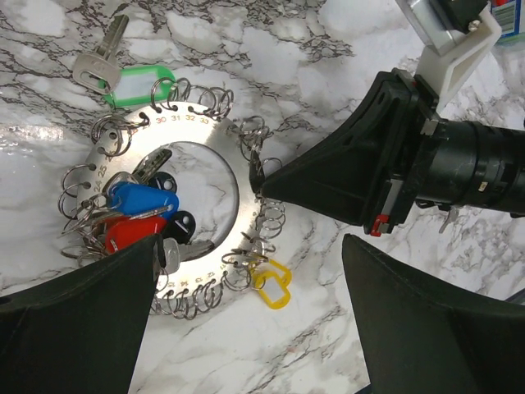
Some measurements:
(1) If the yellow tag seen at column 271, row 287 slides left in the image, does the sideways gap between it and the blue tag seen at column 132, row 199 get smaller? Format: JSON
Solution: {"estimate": "yes"}
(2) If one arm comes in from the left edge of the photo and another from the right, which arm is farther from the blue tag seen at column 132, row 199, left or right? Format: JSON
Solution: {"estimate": "right"}
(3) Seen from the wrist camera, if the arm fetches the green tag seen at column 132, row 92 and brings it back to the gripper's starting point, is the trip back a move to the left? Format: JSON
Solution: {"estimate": "no"}
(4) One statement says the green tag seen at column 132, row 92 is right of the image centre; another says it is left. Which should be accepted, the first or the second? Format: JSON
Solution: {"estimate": "the second"}
